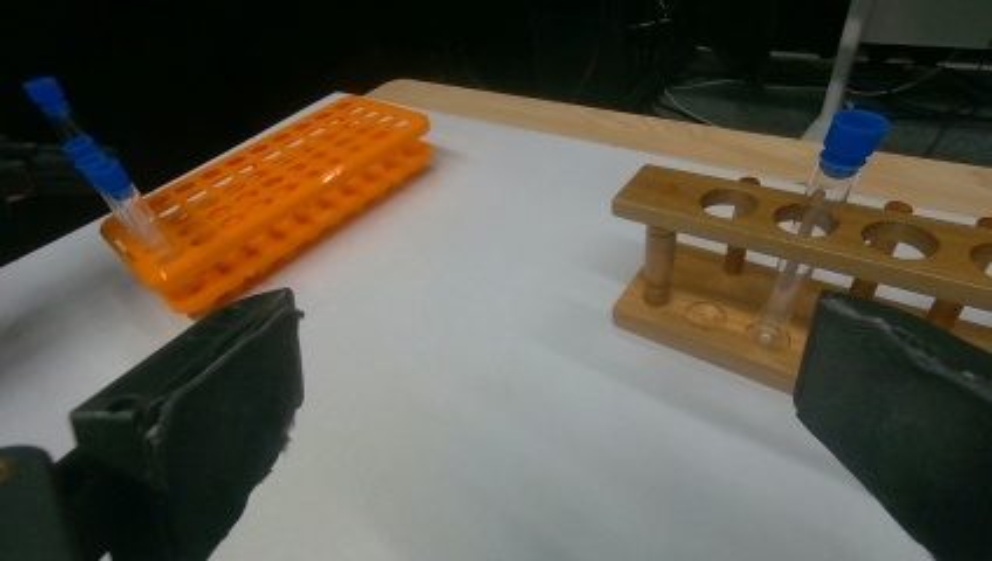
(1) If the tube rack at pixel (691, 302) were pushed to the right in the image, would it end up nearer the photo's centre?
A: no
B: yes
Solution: A
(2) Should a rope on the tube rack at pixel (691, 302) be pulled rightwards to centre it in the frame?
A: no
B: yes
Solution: A
